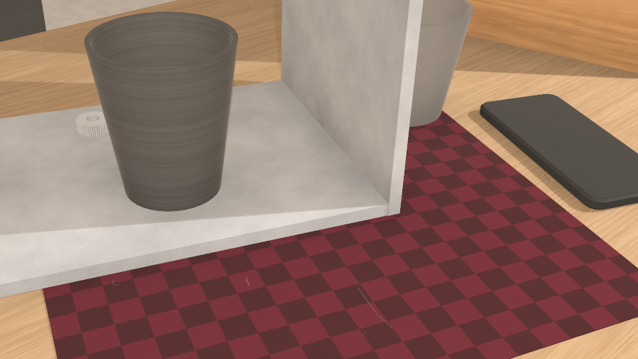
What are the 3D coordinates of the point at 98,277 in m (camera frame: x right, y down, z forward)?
(-0.116, 0.052, 0.405)

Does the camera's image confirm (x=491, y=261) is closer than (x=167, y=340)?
No

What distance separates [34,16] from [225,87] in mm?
1322

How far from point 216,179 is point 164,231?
4.6 centimetres

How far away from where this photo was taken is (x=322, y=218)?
0.445 meters

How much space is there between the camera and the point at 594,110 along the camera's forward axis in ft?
1.965

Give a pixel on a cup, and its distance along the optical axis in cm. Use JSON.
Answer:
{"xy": [166, 103], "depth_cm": 39.8}

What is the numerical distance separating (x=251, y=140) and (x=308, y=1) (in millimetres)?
102

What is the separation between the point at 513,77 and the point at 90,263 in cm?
39.6

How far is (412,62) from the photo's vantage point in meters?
0.413

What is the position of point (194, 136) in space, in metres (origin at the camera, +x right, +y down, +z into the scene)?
(-0.068, -0.023, 0.418)

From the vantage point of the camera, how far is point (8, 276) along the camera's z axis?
1.281ft

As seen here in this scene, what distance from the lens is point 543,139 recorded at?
0.537 m

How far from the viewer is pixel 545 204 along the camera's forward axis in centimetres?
48.1

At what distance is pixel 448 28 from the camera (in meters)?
0.516

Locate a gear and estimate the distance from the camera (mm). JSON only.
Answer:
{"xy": [91, 124], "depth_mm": 514}

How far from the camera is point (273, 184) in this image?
47.4 cm

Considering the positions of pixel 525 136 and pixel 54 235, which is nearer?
pixel 54 235

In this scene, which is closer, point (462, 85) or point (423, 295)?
point (423, 295)

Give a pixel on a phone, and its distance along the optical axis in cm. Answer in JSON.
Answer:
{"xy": [569, 148], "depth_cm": 52.7}
